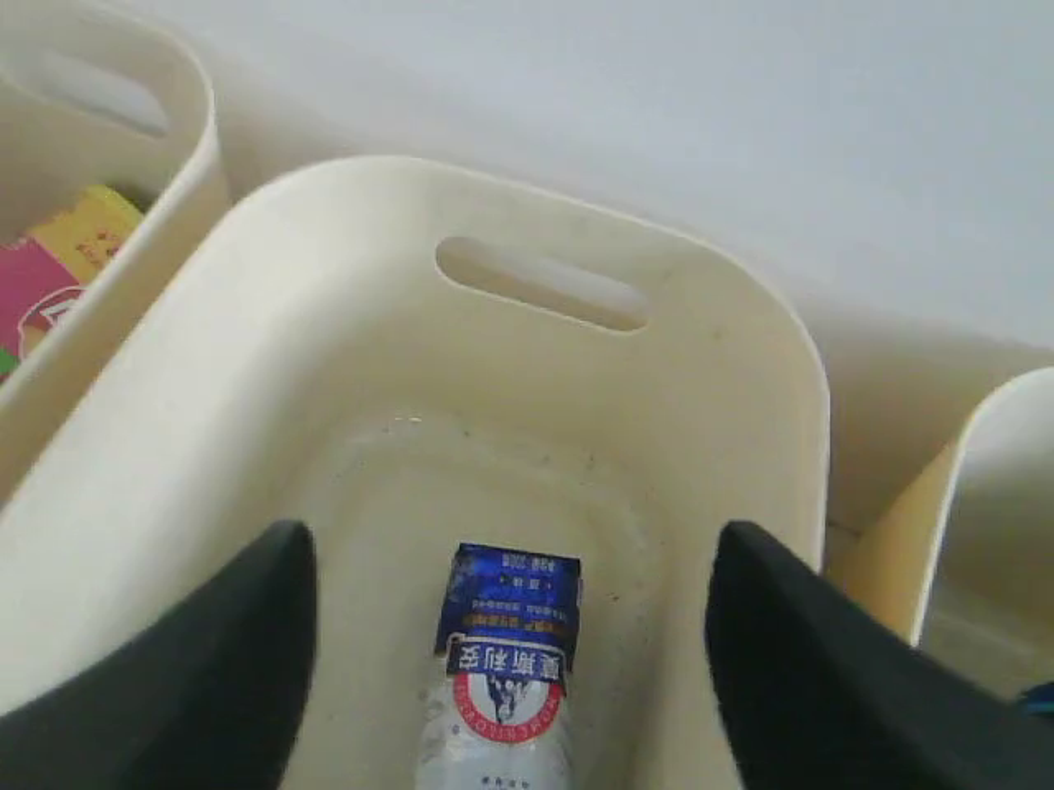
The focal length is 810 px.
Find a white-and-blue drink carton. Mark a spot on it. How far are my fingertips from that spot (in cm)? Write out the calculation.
Where the fingertips would meet: pixel (520, 575), depth: about 12.0 cm
White-and-blue drink carton: pixel (506, 649), depth: about 26.1 cm
Forward = object depth - fingertip depth = 26.1 - 12.0 = 14.1 cm
Right of the fingertips: about -0.5 cm
Down from the fingertips: about 6.1 cm
Total distance = sqrt(forward^2 + right^2 + down^2) = sqrt(14.1^2 + (-0.5)^2 + 6.1^2) = 15.4 cm
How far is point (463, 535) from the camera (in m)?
0.330
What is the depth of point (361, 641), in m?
0.304
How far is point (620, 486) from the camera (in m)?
0.341
